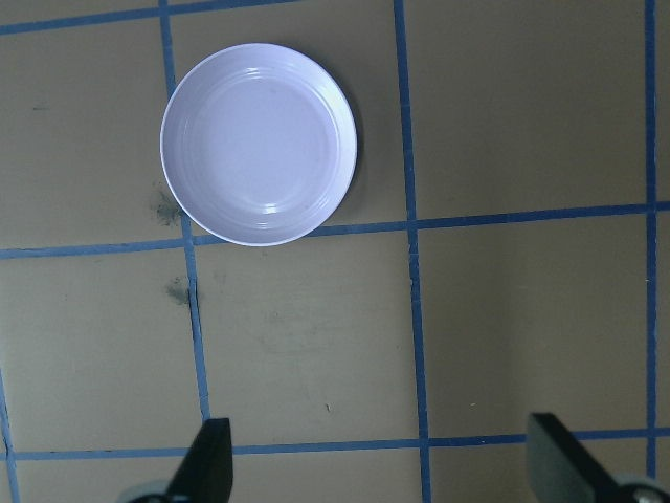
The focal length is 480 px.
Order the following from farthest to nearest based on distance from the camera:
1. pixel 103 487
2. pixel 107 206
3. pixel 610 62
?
pixel 103 487, pixel 107 206, pixel 610 62

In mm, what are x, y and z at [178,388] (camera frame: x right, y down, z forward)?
(-181, 156, 541)

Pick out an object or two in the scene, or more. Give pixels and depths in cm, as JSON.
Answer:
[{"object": "lavender plate", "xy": [259, 143], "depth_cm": 50.3}]

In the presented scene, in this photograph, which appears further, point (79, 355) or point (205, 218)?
point (79, 355)

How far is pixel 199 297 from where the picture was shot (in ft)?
1.732

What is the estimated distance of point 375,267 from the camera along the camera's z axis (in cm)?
51.2

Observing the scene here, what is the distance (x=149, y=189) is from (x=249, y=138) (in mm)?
123

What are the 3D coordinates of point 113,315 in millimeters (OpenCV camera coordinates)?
(-252, 75, 537)

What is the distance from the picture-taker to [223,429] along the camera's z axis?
0.138 meters

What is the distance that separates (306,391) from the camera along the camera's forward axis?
531 millimetres

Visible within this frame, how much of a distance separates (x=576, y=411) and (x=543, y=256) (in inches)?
6.74

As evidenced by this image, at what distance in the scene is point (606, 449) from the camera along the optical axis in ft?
1.694

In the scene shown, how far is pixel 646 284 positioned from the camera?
1.626ft

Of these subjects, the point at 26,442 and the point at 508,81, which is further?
the point at 26,442

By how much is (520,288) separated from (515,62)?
22.9 cm

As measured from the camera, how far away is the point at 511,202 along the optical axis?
496mm

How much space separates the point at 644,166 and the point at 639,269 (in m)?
0.105

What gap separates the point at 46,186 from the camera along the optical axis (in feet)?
1.725
